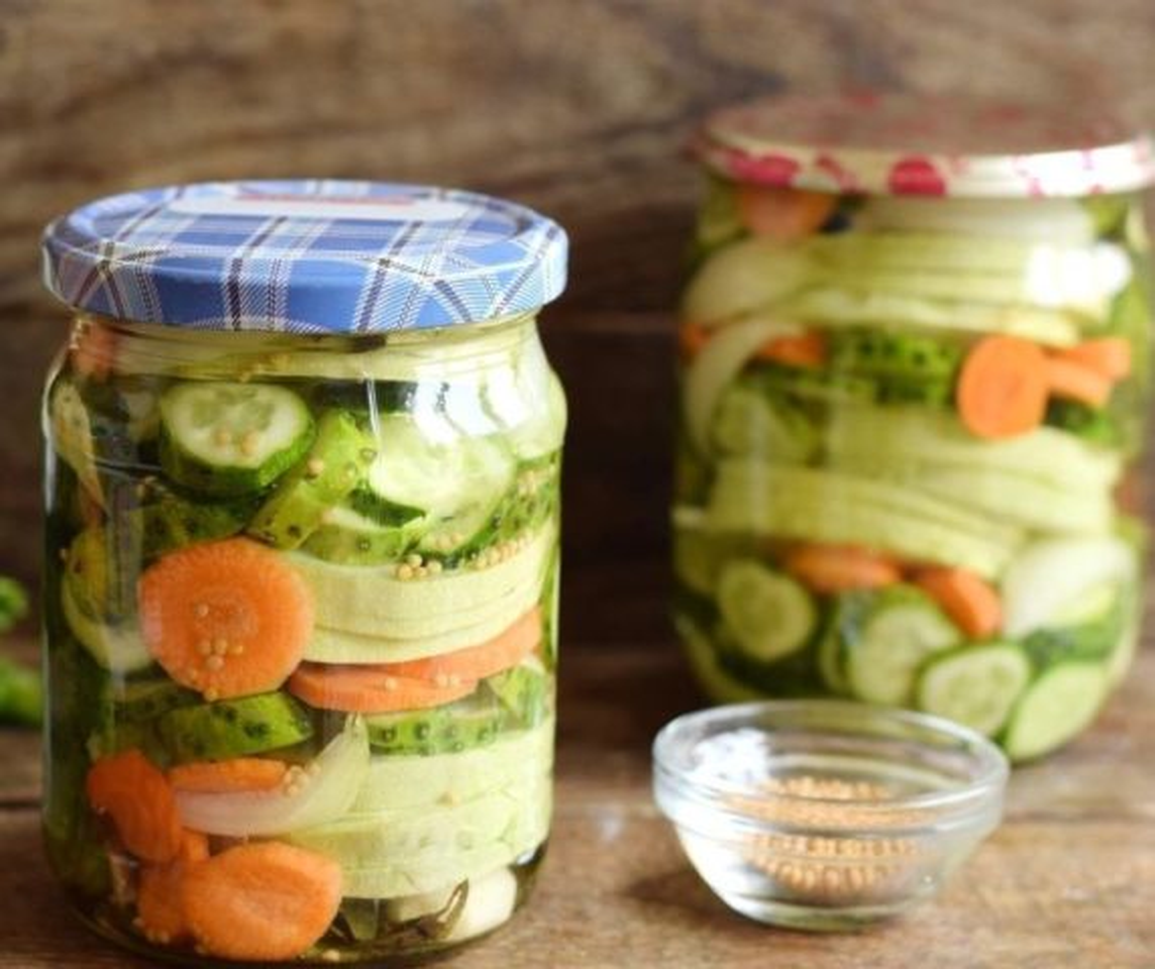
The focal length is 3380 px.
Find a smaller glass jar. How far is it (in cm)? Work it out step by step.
Pixel: (299, 570)
Opposite edges: (293, 957), (311, 182)
Size in the image = sqrt((311 - 293)^2 + (957 - 182)^2) = 775 px
Real size: about 12.7 cm
Distance = focal length * real size / size in the image = 3380 * 12.7 / 775 = 55.4 cm
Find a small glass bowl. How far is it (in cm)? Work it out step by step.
Pixel: (824, 806)
Opposite edges: (655, 794), (998, 814)
Size in the image = sqrt((998 - 655)^2 + (814 - 794)^2) = 344 px
Real size: about 6.1 cm
Distance = focal length * real size / size in the image = 3380 * 6.1 / 344 = 59.9 cm
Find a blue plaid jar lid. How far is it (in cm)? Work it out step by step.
Pixel: (305, 257)
Opposite edges: (47, 257), (564, 257)
Size in the image = 564 - 47 = 517 px
Real size: about 8.3 cm
Distance = focal length * real size / size in the image = 3380 * 8.3 / 517 = 54.3 cm
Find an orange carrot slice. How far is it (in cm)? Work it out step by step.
Pixel: (372, 689)
Opposite edges: (289, 685), (475, 689)
Size in the image = sqrt((475 - 289)^2 + (689 - 685)^2) = 186 px
Real size: about 3.0 cm
Distance = focal length * real size / size in the image = 3380 * 3.0 / 186 = 54.5 cm
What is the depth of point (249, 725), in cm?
54.7
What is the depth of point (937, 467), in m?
0.647
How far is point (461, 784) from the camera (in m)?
0.565
